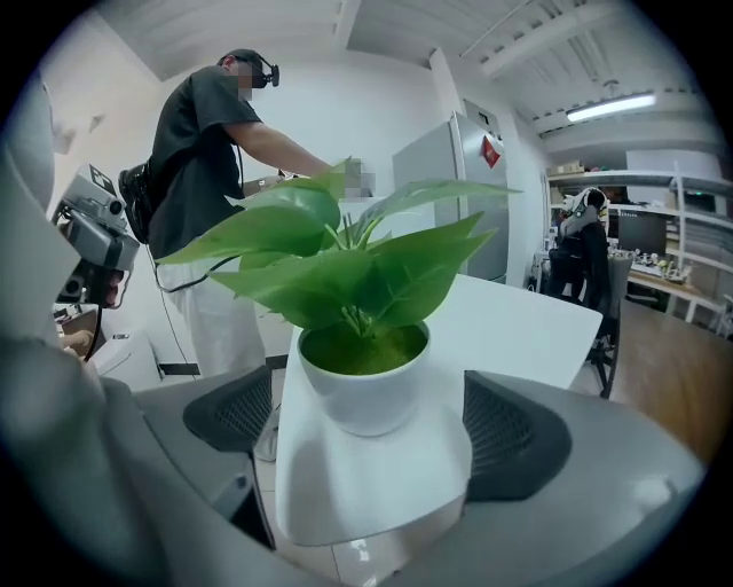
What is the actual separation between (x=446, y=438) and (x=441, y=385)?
0.192 feet

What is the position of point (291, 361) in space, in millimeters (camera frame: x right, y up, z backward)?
(-98, -96, -218)

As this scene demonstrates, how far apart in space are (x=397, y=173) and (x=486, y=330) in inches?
44.95

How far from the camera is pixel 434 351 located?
213 millimetres

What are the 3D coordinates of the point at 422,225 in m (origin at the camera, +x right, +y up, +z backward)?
(0.168, 0.189, -0.463)

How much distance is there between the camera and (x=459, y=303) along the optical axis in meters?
0.35

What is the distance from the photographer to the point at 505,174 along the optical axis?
29.92 inches

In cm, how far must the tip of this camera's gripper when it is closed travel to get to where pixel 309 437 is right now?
7.9

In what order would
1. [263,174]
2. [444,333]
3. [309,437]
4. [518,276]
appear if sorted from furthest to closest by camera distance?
[518,276]
[263,174]
[444,333]
[309,437]

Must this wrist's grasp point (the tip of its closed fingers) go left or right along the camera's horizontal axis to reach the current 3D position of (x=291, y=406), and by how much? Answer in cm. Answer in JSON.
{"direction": "left", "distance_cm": 6.5}

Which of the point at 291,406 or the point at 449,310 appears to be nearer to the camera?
the point at 291,406

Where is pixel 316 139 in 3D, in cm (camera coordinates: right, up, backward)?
(-32.0, 104.8, -94.8)

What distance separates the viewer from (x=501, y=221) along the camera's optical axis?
2.637 feet

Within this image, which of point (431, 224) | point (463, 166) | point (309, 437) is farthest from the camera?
point (463, 166)

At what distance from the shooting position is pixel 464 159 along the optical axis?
592 mm

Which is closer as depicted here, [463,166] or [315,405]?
[315,405]

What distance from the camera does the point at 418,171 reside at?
0.84 m

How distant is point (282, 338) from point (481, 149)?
1.66 meters

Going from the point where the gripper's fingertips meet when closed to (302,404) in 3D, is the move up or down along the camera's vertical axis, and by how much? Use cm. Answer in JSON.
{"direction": "down", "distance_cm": 6.0}

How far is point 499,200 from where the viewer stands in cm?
76.4

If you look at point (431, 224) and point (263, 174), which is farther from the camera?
point (263, 174)

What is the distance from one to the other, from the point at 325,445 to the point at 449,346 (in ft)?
0.62

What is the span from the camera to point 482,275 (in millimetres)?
787

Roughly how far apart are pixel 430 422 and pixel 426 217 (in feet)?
1.60

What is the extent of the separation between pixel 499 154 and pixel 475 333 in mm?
1134

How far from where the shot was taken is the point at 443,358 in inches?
7.79

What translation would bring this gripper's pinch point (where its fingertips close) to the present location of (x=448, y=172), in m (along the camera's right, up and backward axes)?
(0.406, 0.611, -0.566)
